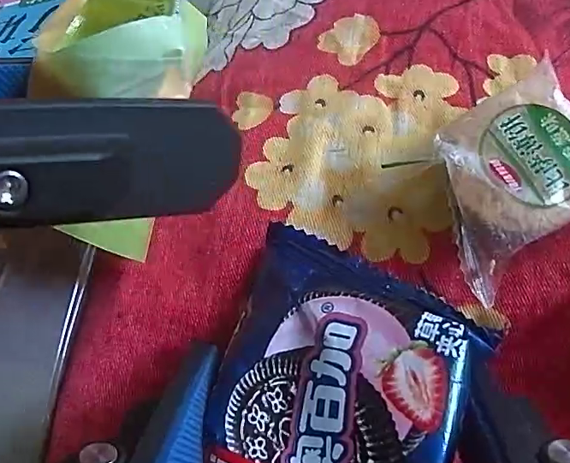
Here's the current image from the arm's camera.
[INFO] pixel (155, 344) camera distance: 13.6 cm
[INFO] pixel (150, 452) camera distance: 7.9 cm
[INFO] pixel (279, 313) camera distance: 10.9 cm
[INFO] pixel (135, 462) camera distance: 7.7 cm
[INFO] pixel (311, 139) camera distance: 15.0 cm
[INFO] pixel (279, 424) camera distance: 9.7 cm
